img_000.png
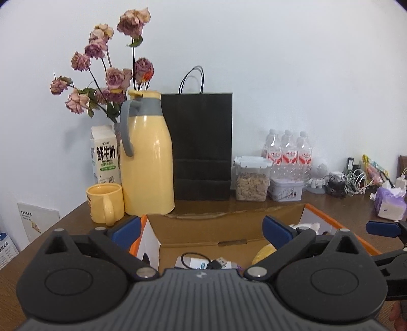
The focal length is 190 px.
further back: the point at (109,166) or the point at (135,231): the point at (109,166)
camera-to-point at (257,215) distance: 345 mm
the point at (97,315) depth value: 34 mm
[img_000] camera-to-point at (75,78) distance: 615 mm
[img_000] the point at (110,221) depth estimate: 368 mm
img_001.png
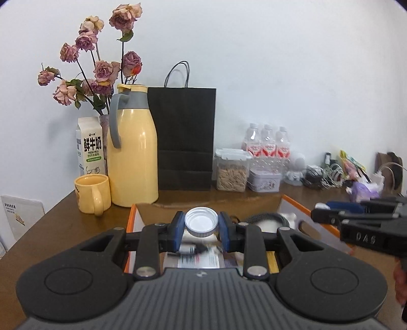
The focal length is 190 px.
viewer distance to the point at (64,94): 388 mm
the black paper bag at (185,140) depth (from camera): 583 mm
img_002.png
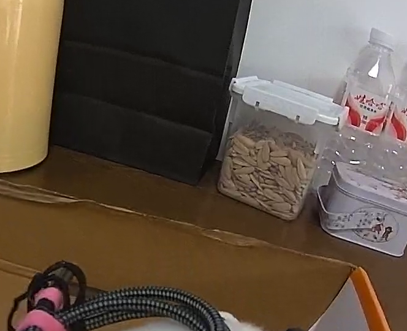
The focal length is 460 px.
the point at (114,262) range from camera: 283 mm
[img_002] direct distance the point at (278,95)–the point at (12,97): 259 mm
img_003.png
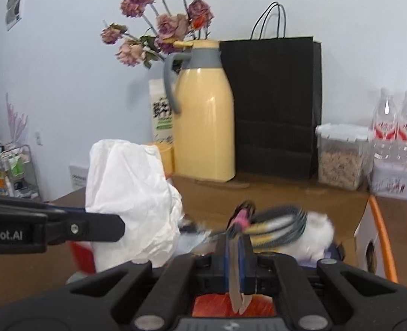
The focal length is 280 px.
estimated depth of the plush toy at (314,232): 262 mm
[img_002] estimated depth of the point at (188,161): 506 mm
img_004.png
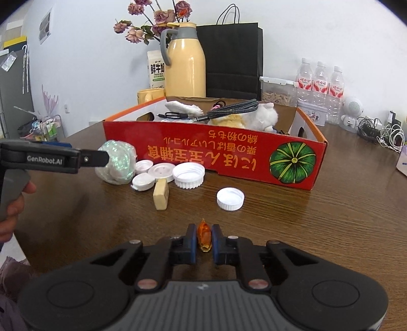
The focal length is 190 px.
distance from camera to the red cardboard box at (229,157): 237 mm
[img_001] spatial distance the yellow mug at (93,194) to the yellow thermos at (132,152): 138 mm
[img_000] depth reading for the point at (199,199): 584 mm
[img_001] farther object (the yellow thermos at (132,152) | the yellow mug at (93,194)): the yellow thermos
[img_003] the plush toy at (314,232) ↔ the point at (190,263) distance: 212 mm
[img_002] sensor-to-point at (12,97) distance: 405 mm
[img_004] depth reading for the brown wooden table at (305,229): 175 mm
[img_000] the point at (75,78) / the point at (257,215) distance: 851 mm
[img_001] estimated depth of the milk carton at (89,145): 487 mm
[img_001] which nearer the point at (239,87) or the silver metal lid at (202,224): the silver metal lid at (202,224)
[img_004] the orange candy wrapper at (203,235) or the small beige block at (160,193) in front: the orange candy wrapper
